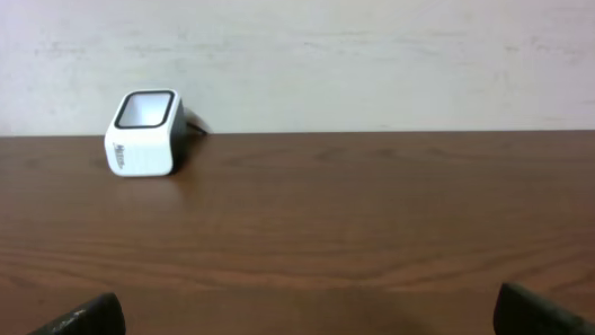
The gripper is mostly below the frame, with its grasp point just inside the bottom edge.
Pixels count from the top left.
### L/R offset to the scanner from the tips? (Unit: cm)
20.1 left

### Report the depth value at the scanner. (Unit: cm) Digits only.
47.2

